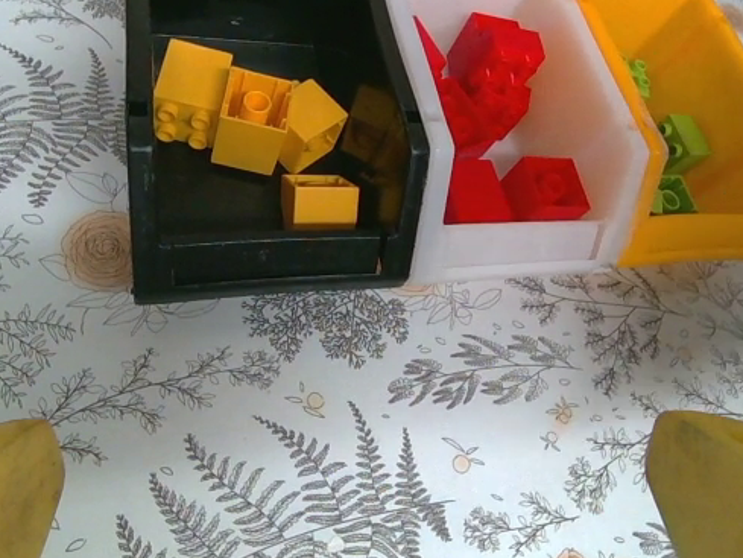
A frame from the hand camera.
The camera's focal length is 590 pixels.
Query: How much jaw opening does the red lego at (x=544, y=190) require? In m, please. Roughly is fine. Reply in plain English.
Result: A gripper closing on the red lego at (x=544, y=190) needs an opening of about 0.04 m.
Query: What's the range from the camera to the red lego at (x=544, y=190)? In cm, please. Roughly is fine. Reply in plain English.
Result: In camera coordinates, the red lego at (x=544, y=190) has a depth of 31 cm.
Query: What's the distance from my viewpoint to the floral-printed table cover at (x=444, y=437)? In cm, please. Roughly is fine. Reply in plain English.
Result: The distance from the camera to the floral-printed table cover at (x=444, y=437) is 27 cm.
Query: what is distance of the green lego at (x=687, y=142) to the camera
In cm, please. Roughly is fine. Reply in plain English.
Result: From the viewpoint of this photo, the green lego at (x=687, y=142) is 37 cm away.
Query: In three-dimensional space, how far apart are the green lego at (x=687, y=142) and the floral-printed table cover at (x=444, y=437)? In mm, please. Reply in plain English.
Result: The estimated distance from the floral-printed table cover at (x=444, y=437) to the green lego at (x=687, y=142) is 251 mm.
